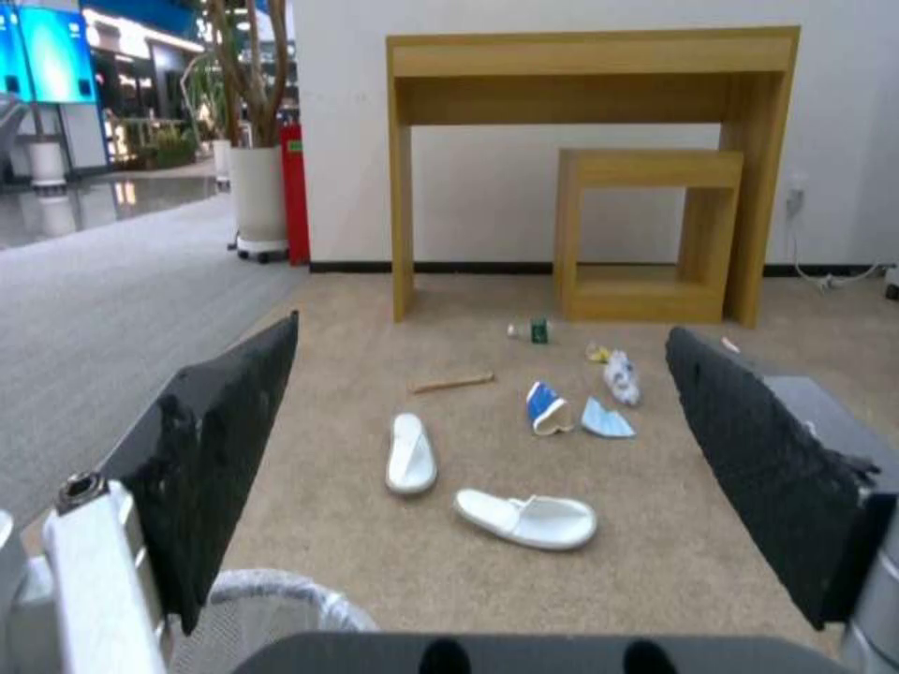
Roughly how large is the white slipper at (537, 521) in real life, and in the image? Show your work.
Physical size ≈ 23.5 cm
Edge pixels: (459, 513), (595, 528)
Size in the image = √((595 − 459)² + (528 − 513)²) = 137 px
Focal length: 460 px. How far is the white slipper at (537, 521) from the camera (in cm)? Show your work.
Distance = focal length × physical size ÷ size in the image = 460 × 23.5 ÷ 137 = 78.9 cm
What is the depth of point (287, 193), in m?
2.354
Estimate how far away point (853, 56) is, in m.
1.932
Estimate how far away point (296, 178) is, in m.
2.312
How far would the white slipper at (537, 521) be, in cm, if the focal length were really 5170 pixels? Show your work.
Distance = focal length × physical size ÷ size in the image = 5170 × 23.5 ÷ 137 = 886.8 cm
